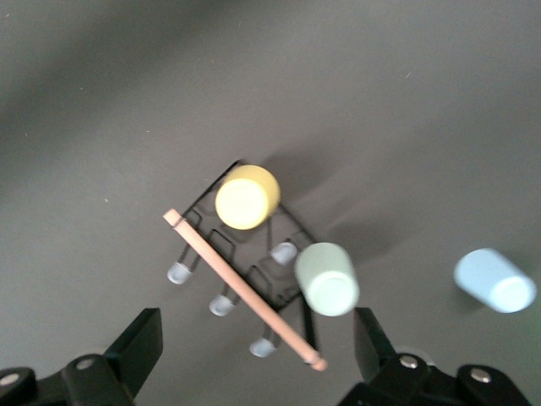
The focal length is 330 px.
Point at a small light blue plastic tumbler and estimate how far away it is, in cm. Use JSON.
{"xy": [494, 282], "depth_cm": 46.0}
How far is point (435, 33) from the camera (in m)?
0.46
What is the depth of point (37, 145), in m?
0.49
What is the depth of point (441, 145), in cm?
49.2
